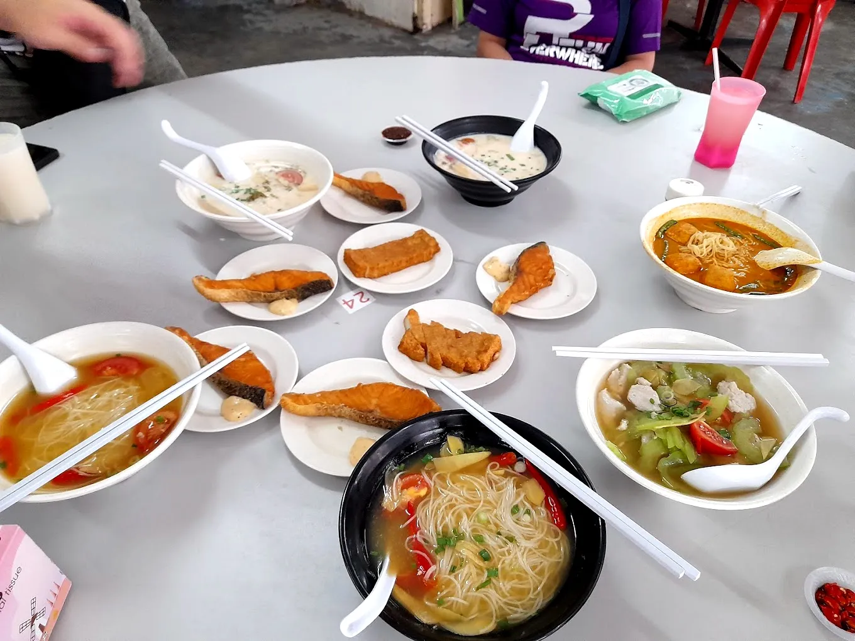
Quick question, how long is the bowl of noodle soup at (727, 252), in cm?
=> Roughly 21.9 centimetres.
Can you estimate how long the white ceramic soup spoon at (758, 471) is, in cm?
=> Roughly 13.6 centimetres.
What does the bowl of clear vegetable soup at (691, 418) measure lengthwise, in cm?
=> Roughly 22.8 centimetres.
